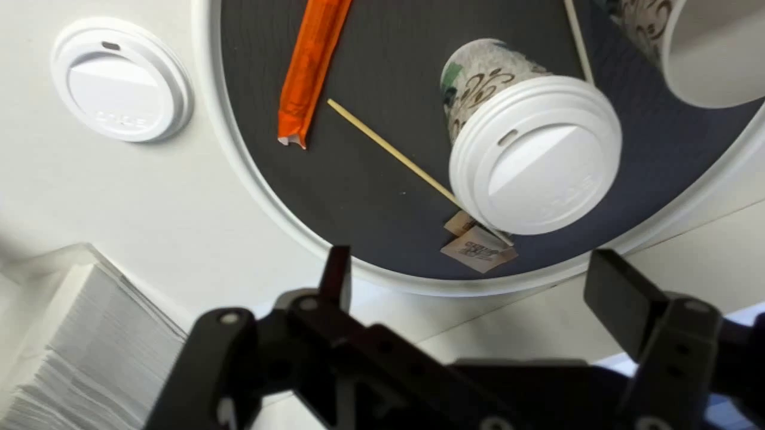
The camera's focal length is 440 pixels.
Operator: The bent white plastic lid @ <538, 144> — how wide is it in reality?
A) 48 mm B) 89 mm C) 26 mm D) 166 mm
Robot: B) 89 mm
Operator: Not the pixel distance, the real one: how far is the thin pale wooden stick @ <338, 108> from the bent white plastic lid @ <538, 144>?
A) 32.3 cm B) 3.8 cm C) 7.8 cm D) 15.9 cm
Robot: D) 15.9 cm
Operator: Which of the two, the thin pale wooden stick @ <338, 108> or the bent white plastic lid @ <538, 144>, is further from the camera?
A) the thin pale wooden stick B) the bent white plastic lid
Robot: A) the thin pale wooden stick
